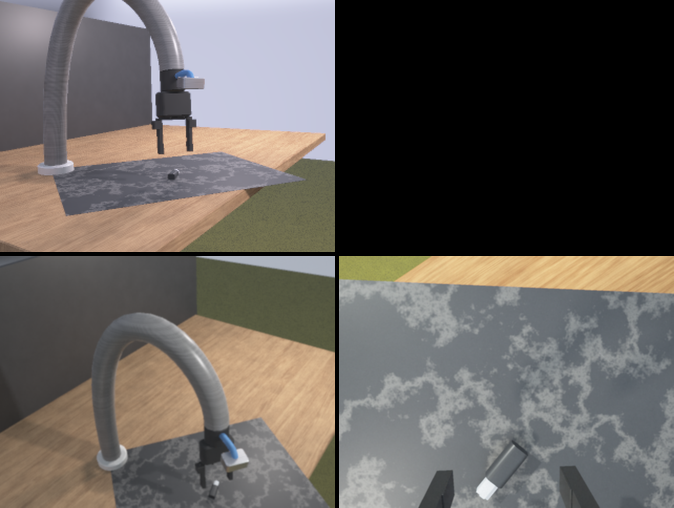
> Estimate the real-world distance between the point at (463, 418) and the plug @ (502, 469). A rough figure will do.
2 inches
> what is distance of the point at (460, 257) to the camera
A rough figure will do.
8 inches
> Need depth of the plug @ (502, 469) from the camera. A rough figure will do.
8 inches
